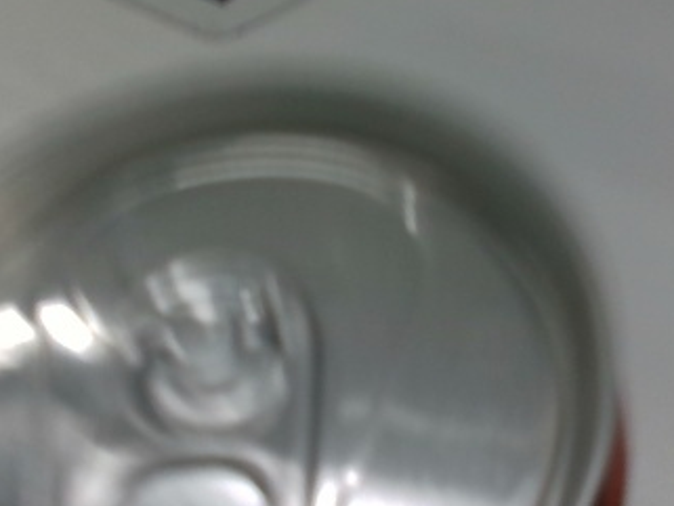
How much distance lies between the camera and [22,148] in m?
0.30

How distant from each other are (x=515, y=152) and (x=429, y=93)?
0.119ft

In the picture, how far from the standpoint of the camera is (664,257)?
9.64 inches

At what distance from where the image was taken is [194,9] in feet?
1.10

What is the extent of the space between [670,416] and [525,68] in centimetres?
12.9

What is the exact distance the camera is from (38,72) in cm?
32.4

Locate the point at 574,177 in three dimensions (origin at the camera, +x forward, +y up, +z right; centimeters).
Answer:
(26.6, 2.1, 6.7)

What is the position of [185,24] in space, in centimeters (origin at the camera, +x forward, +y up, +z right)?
(33.0, 7.9, -5.2)

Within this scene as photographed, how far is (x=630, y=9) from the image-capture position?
0.32m

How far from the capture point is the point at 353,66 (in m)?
0.30

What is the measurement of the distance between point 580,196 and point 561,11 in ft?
0.28

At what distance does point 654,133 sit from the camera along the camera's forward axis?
0.28 m

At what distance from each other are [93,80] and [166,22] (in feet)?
0.12

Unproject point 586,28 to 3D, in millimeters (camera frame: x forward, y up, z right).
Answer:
(311, 74, 82)

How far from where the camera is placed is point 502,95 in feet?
0.96

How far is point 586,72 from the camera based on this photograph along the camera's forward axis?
296mm
